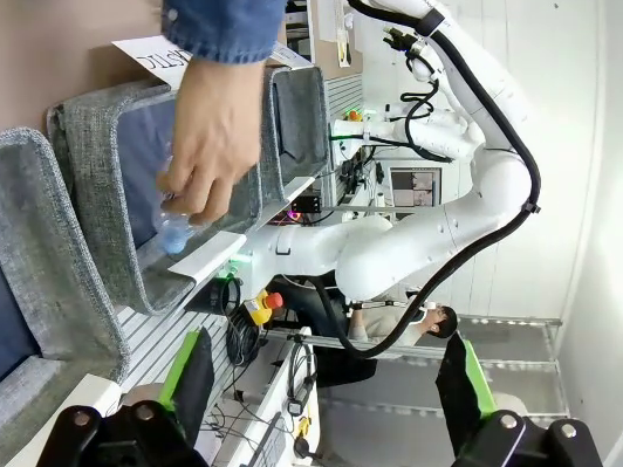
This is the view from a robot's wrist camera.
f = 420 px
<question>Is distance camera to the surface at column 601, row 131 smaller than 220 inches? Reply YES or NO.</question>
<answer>YES.</answer>
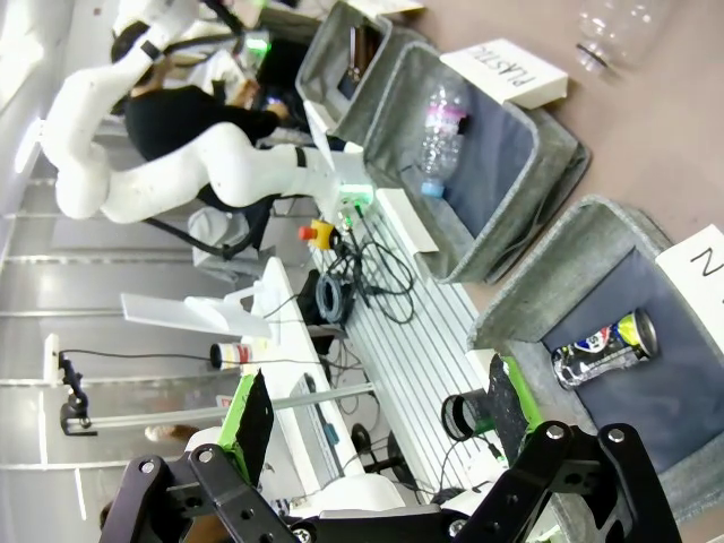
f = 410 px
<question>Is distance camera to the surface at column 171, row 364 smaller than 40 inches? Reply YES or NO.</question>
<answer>NO.</answer>
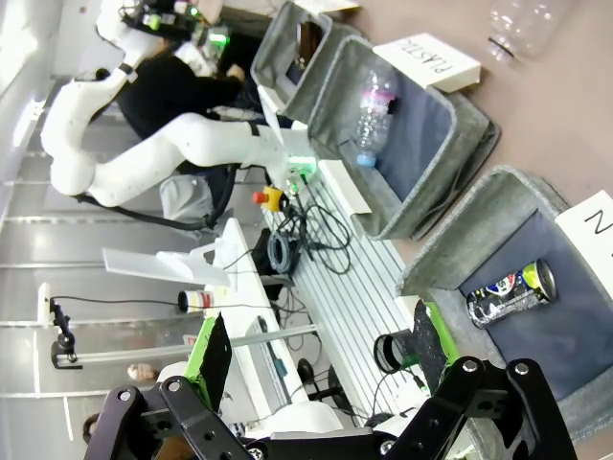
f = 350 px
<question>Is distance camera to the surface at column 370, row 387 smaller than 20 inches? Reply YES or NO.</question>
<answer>NO.</answer>
